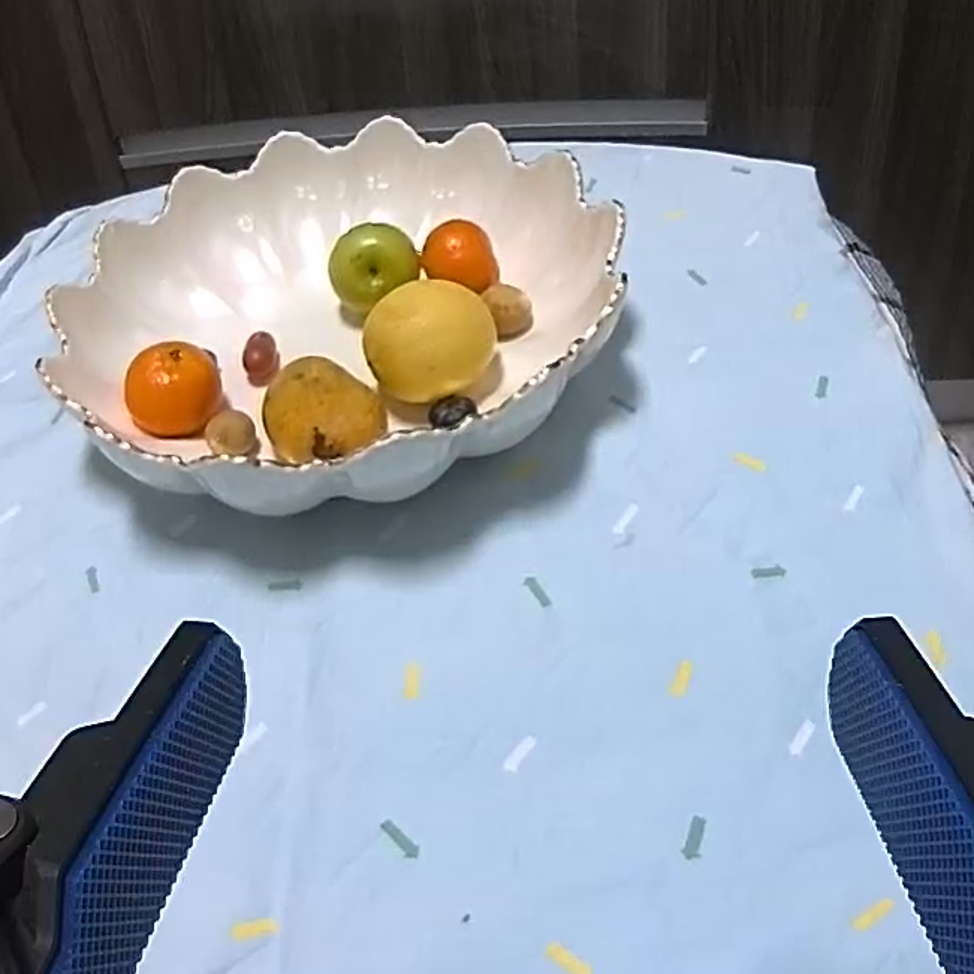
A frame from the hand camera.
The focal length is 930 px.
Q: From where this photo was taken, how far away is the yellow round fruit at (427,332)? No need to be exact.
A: 16 inches.
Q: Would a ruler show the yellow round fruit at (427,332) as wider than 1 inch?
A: Yes.
